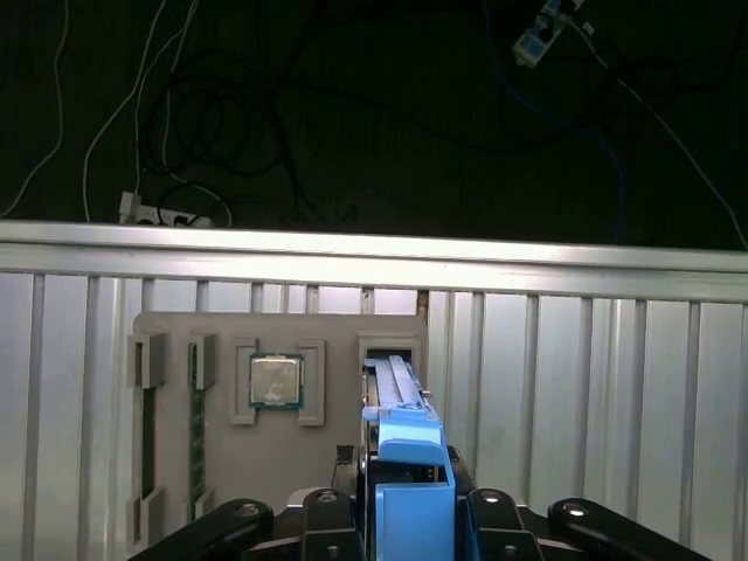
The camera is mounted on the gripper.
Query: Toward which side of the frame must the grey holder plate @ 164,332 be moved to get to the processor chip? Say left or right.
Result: right
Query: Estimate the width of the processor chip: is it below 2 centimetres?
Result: No
